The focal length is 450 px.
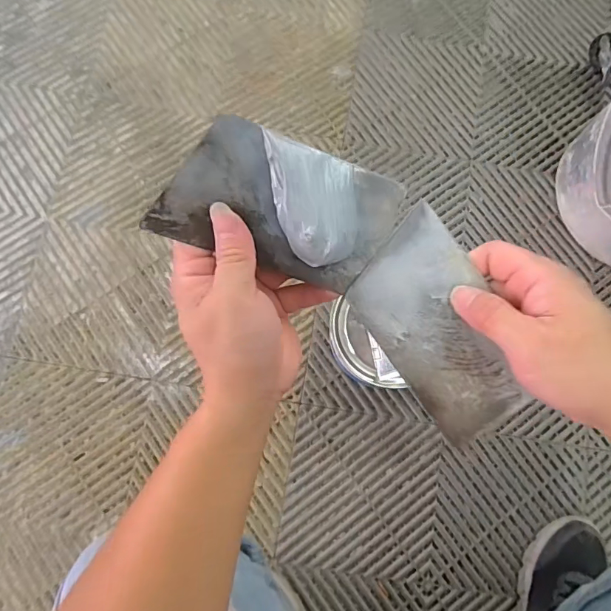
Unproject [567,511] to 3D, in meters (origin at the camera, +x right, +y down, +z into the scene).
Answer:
(0.356, 0.279, 0.584)

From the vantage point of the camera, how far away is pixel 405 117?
70.5 cm

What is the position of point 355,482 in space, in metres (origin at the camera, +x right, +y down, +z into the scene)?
(0.069, 0.239, 0.603)

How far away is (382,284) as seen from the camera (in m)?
0.270

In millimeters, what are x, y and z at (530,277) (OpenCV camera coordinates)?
(121, -15, 235)

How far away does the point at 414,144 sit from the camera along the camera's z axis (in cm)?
69.7

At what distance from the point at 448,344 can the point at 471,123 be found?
1.866 ft

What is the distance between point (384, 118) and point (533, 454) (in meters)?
0.542

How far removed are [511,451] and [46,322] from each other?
2.185 ft

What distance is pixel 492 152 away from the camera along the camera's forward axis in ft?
2.277

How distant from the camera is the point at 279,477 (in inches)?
23.90

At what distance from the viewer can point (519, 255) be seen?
240mm

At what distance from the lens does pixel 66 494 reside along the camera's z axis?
60.7 cm

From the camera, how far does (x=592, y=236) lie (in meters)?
0.625

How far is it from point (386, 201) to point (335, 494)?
0.459m

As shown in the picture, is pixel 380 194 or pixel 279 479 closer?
pixel 380 194

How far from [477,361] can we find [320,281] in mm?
104

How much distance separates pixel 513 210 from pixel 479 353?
0.506 metres

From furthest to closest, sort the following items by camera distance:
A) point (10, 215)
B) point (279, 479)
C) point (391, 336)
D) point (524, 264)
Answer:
point (10, 215) > point (279, 479) > point (391, 336) > point (524, 264)

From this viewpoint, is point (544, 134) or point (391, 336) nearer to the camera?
point (391, 336)

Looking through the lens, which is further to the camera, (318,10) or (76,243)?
(318,10)

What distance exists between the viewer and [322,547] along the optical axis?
58.6 cm

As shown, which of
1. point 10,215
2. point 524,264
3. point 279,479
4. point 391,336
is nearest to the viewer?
point 524,264
